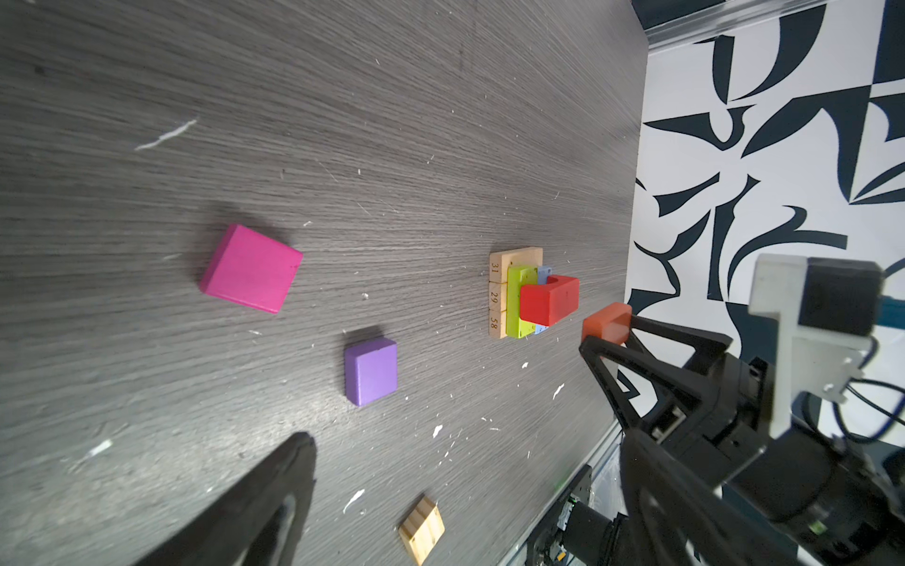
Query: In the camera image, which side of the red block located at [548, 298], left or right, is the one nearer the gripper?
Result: left
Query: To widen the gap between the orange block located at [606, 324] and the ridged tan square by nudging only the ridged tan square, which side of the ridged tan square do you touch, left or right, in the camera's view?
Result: right
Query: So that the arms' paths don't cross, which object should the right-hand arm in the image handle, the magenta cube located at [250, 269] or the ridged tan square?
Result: the ridged tan square
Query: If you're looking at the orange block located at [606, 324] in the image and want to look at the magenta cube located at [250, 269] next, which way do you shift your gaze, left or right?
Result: left
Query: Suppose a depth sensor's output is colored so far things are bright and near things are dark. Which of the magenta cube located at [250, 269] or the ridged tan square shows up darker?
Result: the magenta cube
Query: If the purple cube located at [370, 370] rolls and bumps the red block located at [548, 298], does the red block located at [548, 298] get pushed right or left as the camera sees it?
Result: right
